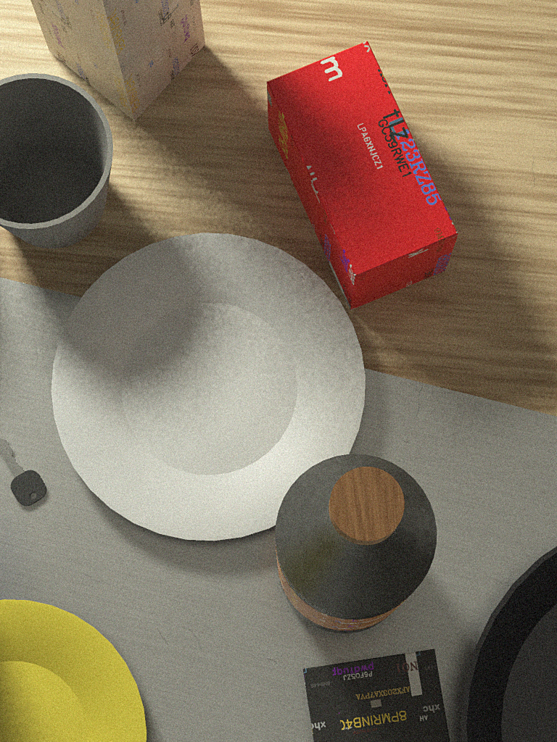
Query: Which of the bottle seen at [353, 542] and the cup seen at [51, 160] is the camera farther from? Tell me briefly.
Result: Farther: the cup
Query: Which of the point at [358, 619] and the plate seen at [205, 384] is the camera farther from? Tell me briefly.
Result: Farther: the plate seen at [205, 384]
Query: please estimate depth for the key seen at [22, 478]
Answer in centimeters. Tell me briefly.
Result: It's 96.0 centimeters away.
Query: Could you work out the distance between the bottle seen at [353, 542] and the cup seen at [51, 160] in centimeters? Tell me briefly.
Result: The distance is about 42.1 centimeters.
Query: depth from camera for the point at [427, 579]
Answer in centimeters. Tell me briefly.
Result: 95.0 centimeters, roughly.
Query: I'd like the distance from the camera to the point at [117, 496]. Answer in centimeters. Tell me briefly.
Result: That's 94.5 centimeters.
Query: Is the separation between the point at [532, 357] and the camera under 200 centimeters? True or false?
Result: true
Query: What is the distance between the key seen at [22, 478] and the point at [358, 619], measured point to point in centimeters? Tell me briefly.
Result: That's roughly 25.6 centimeters.
